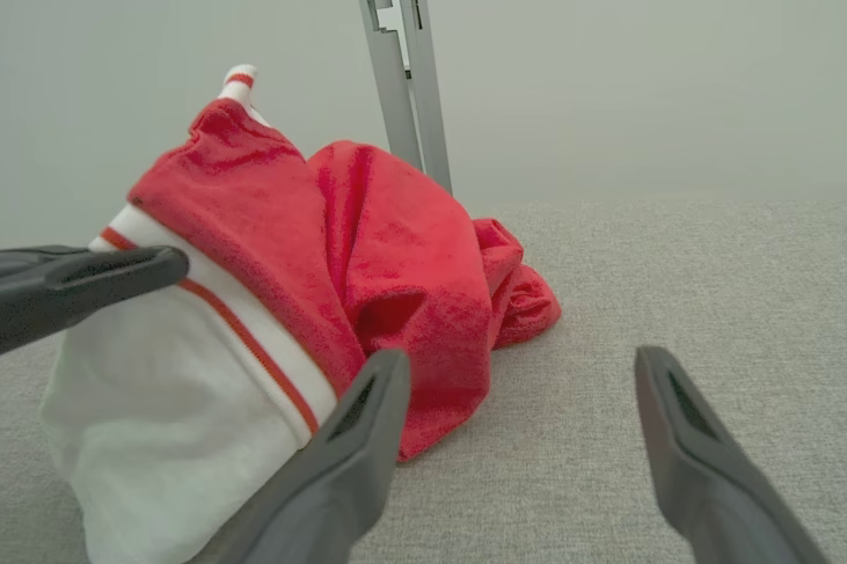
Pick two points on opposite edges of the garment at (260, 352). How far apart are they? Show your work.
True size ≈ 18.9 cm
Edge pixels: (89, 554), (416, 170)
Apparent size = √((416 - 89)² + (554 - 170)²) = 504 px
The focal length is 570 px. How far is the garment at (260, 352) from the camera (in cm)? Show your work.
Depth = focal length × true size / apparent size = 570 × 18.9 / 504 = 21.4 cm
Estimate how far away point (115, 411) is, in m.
0.189
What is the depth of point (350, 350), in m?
0.204
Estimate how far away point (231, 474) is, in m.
0.198
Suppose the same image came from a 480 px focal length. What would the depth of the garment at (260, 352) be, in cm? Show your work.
Depth = focal length × true size / apparent size = 480 × 18.9 / 504 = 18.0 cm
